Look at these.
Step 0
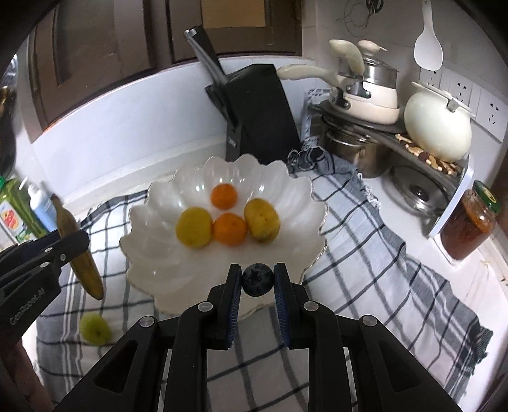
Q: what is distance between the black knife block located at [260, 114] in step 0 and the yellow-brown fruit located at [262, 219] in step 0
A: around 20.6 centimetres
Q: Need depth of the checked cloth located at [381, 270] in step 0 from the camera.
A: around 24.3 centimetres
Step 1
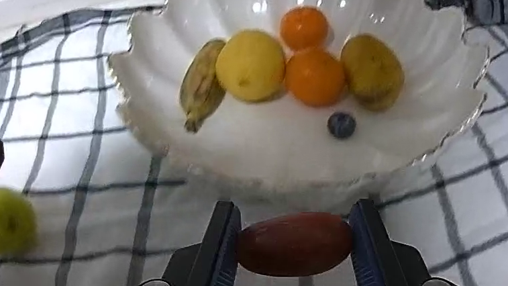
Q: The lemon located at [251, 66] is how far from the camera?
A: around 31.0 centimetres
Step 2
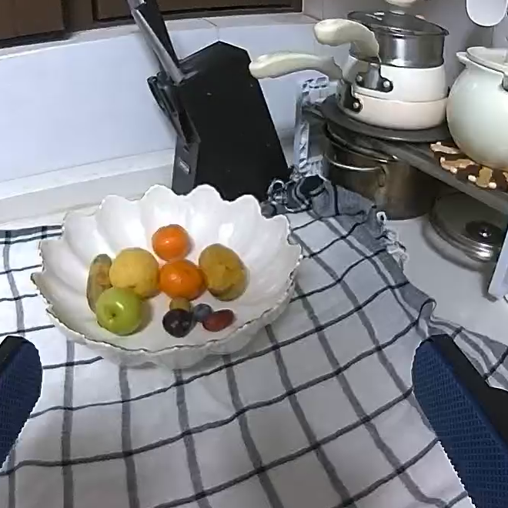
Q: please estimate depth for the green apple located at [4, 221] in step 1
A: around 21.1 centimetres
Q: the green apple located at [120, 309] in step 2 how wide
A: around 5.0 centimetres
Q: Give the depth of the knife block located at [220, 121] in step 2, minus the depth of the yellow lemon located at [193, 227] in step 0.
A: 36.4 centimetres
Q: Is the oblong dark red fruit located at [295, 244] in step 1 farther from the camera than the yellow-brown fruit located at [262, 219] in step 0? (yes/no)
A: no
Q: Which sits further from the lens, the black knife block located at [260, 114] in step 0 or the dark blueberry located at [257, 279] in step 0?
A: the black knife block
